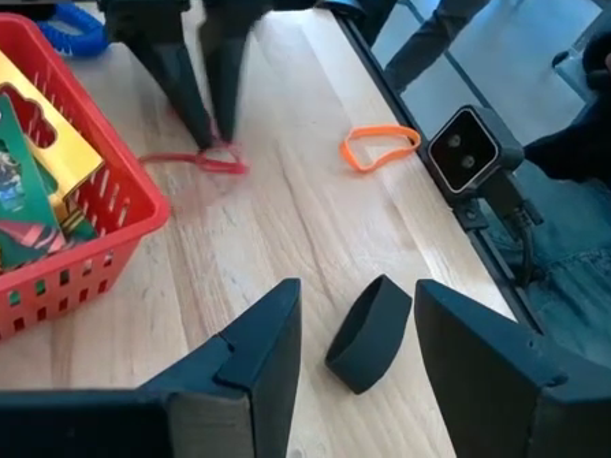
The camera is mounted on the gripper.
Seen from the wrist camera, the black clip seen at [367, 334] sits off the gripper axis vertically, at 5.5cm down.
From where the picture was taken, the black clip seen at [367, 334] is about 18.6cm away.
